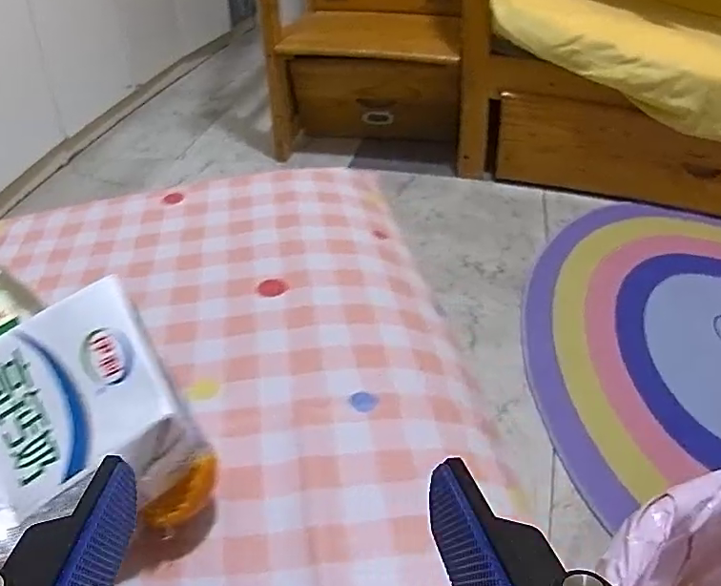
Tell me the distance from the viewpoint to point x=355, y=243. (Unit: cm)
34.0 centimetres
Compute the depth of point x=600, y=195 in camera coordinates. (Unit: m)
1.228 metres
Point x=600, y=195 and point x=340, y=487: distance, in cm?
119.4 centimetres
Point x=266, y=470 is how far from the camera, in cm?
21.2 centimetres
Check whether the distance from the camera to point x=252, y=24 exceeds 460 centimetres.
nope
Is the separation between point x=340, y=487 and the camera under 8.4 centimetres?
nope
